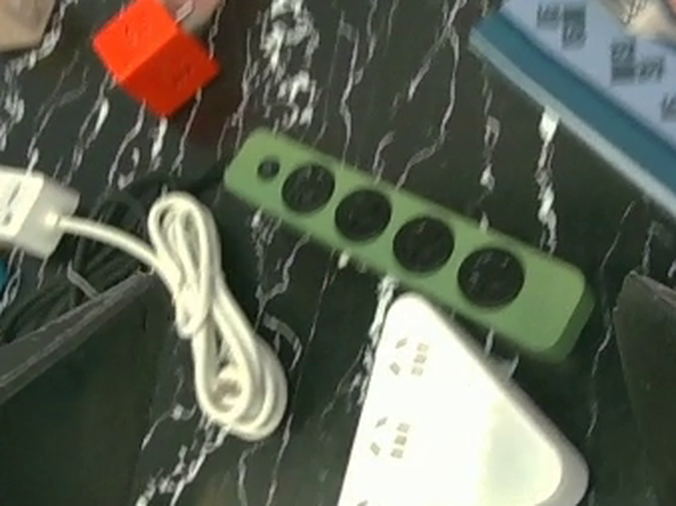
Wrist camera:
I need to center on the triangular block at column 451, row 459. Shift left or right? right
What forward distance along the approach axis separates the fingertips from the triangular block at column 451, row 459 (mm)? Leave out the unit. 58
